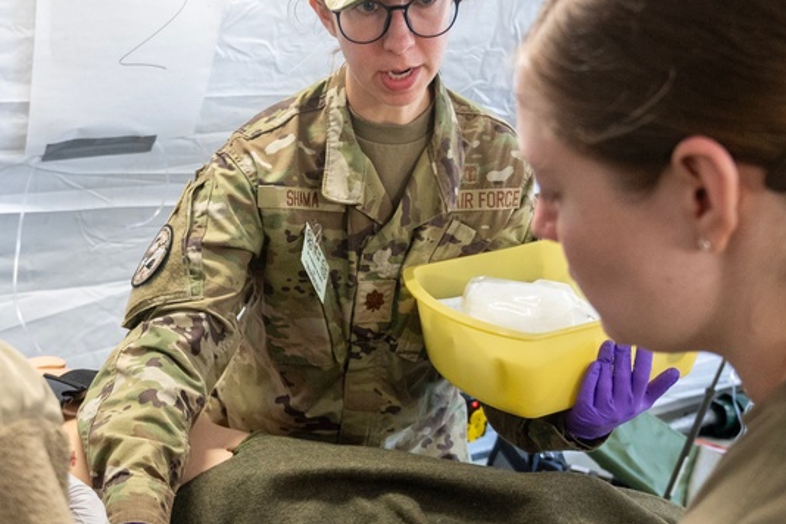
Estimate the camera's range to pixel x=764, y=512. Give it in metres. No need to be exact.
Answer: It's roughly 1.1m from the lens.
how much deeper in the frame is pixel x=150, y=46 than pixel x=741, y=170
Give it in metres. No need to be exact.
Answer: Around 1.3m, I think.
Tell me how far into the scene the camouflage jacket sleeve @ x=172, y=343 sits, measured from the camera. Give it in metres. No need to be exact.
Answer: Somewhere near 1.9m.
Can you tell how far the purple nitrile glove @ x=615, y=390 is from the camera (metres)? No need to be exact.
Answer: Around 2.0m.
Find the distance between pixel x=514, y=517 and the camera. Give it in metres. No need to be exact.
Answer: Roughly 1.8m.
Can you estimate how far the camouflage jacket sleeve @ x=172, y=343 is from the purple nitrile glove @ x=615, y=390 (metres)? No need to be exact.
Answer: That's roughly 0.6m.
